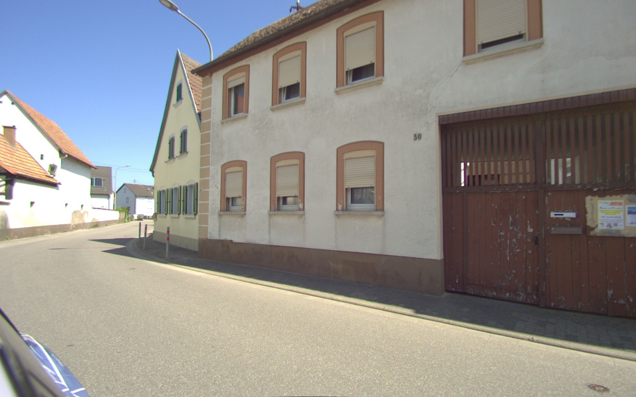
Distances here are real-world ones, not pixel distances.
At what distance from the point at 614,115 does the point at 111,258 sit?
1303cm

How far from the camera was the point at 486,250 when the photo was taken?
232 inches

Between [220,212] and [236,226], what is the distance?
790mm

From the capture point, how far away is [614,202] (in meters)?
4.88

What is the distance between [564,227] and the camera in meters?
5.10

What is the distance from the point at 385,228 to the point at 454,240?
131 centimetres

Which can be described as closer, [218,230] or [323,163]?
[323,163]

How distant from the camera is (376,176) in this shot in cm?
692

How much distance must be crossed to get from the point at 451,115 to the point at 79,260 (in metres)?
11.2

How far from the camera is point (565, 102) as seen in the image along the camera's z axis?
5.04 meters

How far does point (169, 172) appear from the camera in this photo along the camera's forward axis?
1600 centimetres

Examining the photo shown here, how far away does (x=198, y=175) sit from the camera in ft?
41.7

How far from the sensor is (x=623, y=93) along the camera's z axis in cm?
465

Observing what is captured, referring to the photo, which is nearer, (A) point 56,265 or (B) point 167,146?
(A) point 56,265

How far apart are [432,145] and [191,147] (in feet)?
33.8

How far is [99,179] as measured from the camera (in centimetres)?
5518

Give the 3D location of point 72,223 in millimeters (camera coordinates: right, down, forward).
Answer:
(-19278, 2050, 26422)

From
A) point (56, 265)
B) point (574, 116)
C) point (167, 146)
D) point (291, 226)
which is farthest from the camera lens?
point (167, 146)

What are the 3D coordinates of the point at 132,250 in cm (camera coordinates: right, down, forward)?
(-747, 213, 1370)

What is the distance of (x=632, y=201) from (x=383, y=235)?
150 inches

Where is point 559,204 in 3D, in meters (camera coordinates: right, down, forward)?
(3.95, 0.12, 5.29)

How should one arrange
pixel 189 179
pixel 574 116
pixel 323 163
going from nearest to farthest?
pixel 574 116 → pixel 323 163 → pixel 189 179

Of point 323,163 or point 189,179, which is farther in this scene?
point 189,179
